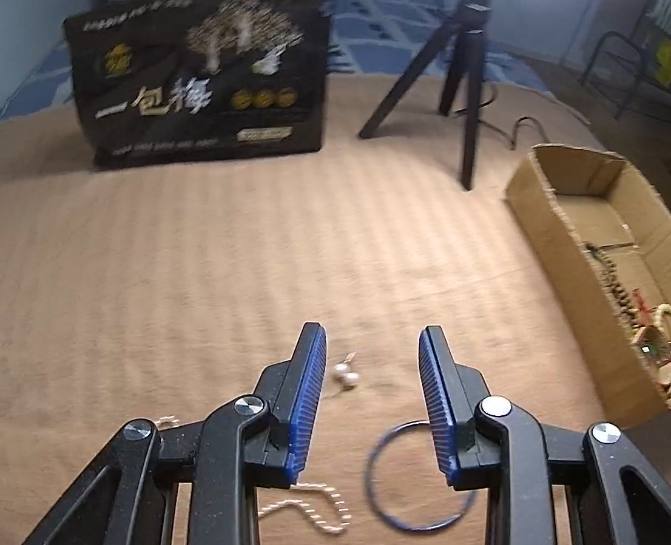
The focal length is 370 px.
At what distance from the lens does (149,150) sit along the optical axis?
1.017 ft

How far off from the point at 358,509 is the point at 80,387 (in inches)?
7.47

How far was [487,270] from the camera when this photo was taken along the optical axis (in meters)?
0.289

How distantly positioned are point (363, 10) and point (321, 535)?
0.903m

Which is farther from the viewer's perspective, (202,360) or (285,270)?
(285,270)

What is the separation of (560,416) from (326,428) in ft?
0.541

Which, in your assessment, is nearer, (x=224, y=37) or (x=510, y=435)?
(x=510, y=435)

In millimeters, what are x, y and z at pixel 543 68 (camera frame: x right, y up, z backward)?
(1066, 1046, -1507)

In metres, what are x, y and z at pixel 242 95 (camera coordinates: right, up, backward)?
(-0.084, 0.152, -0.293)

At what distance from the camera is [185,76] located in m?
0.273

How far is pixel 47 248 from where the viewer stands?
0.820ft

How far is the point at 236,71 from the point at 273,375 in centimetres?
27.8

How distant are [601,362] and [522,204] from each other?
16.1cm

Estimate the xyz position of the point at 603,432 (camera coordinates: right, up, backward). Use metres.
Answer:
(0.058, -0.038, -0.062)

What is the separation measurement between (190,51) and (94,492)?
31.6 cm

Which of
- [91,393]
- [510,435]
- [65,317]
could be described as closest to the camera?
[510,435]

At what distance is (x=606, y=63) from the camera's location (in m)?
1.562

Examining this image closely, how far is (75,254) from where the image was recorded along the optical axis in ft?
0.826

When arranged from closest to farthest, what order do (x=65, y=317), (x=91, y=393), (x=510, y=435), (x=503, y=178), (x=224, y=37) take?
1. (x=510, y=435)
2. (x=91, y=393)
3. (x=65, y=317)
4. (x=224, y=37)
5. (x=503, y=178)

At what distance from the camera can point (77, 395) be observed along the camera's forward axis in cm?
19.5

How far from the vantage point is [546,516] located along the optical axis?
0.152ft

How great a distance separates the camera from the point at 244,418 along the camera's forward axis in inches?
3.08

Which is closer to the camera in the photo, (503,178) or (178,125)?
(178,125)
